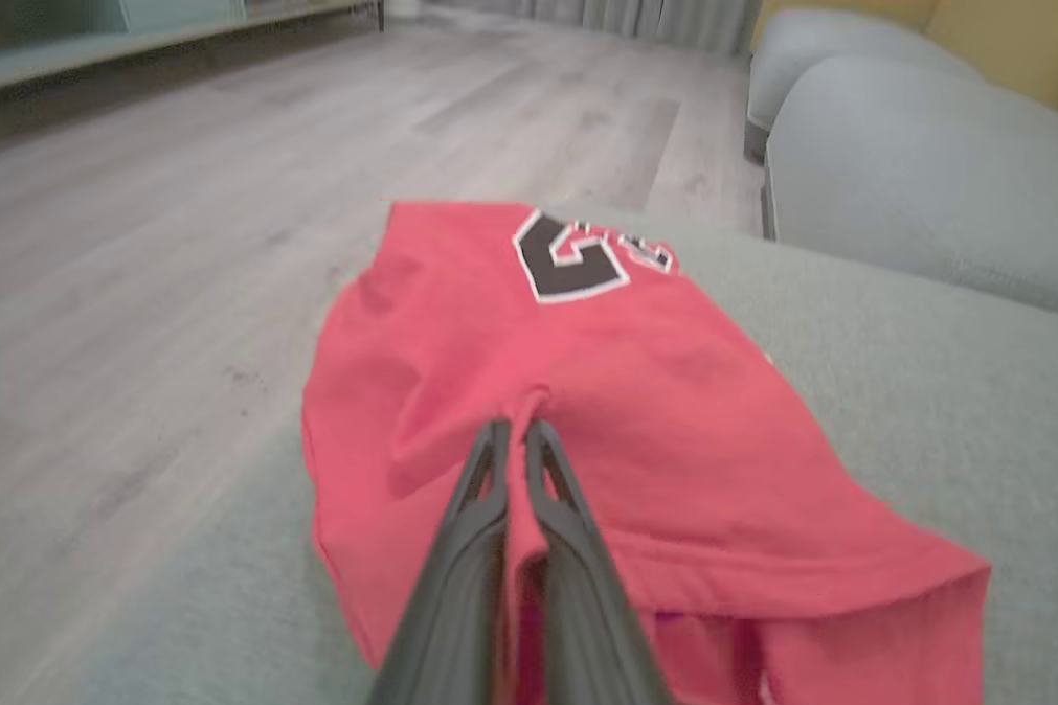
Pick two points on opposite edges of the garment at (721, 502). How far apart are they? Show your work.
Physical span ≈ 23.1 cm
Edges: (305, 399), (988, 569)
Apparent span = √((988 - 305)² + (569 - 399)²) = 704 px
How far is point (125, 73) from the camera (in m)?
1.696
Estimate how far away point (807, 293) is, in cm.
30.6
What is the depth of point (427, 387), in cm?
16.3
